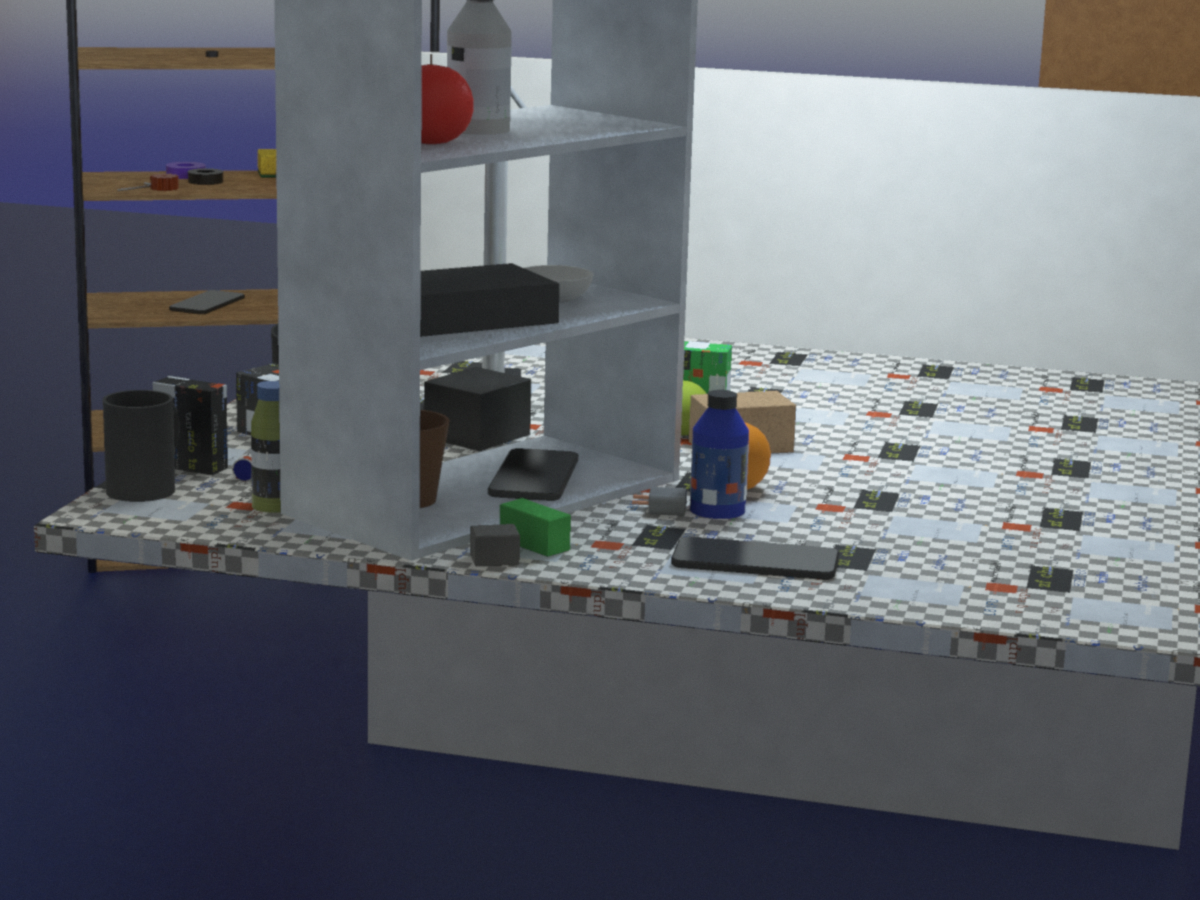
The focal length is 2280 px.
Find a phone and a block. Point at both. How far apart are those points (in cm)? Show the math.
Phone: pixel (755, 558), depth ≈ 217.2 cm
Block: pixel (494, 545), depth ≈ 214.8 cm
Difference in the image plane ≈ 24.8 cm
Depth difference = 217.2 − 214.8 = 2.4 cm
Distance = √(difference in the image plane² + depth difference²) = √(24.8² + 2.4²) = 24.9 cm
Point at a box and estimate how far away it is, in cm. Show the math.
Pixel: (199, 424)
Edge pixels: (189, 379), (191, 471)
Apparent size = √((191 − 189)² + (471 − 379)²) = 92 px
Real size ≈ 9.8 cm
Distance = focal length × real size / apparent size = 2280 × 9.8 / 92 = 242.9 cm
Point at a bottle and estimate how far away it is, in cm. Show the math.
Pixel: (266, 449)
Edge pixels: (264, 382), (266, 511)
Apparent size = √((266 − 264)² + (511 − 382)²) = 129 px
Real size ≈ 13.1 cm
Distance = focal length × real size / apparent size = 2280 × 13.1 / 129 = 231.5 cm
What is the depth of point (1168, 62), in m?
3.946
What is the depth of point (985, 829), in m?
3.125
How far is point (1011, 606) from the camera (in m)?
2.088
